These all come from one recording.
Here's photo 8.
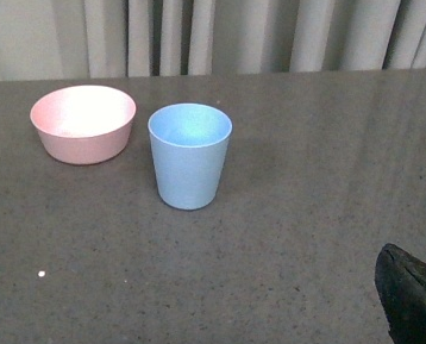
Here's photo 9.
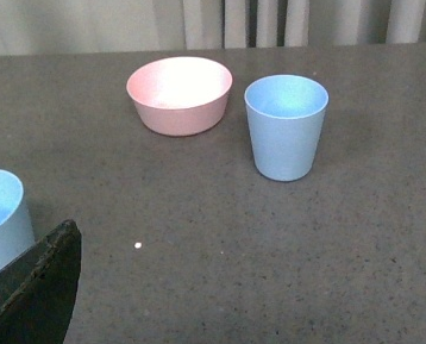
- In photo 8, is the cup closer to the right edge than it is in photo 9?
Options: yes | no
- no
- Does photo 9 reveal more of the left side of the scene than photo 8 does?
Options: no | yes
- yes
